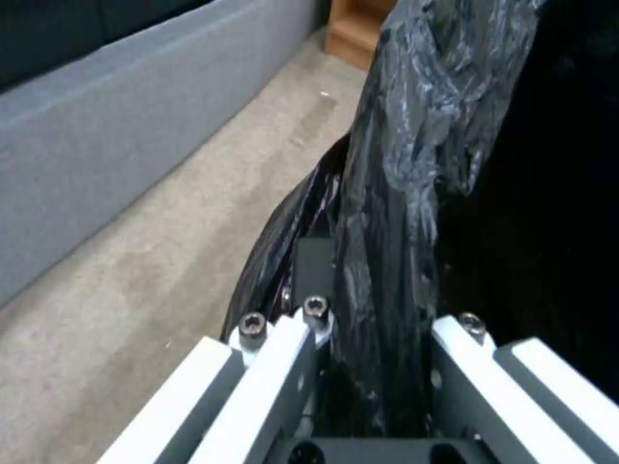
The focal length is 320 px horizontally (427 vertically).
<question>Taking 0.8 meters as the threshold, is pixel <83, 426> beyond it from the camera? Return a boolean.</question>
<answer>false</answer>
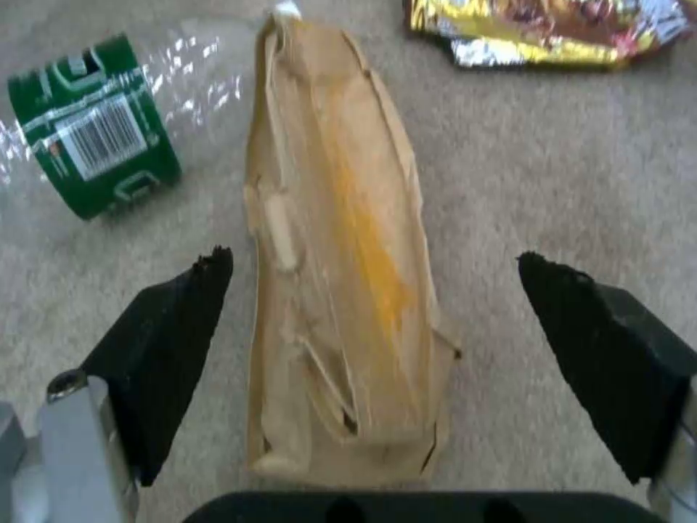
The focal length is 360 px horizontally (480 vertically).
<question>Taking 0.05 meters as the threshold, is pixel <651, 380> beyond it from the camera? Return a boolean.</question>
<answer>true</answer>
